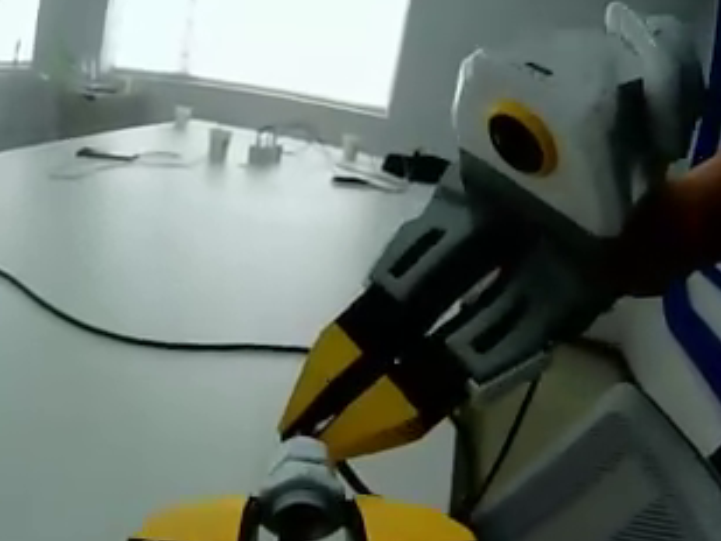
- viewer distance to the point at x=547, y=504: 31 cm
- distance from camera to the point at x=661, y=483: 23 cm
- the point at x=302, y=192 depth estimate: 123 cm
- depth to the point at x=129, y=59: 268 cm
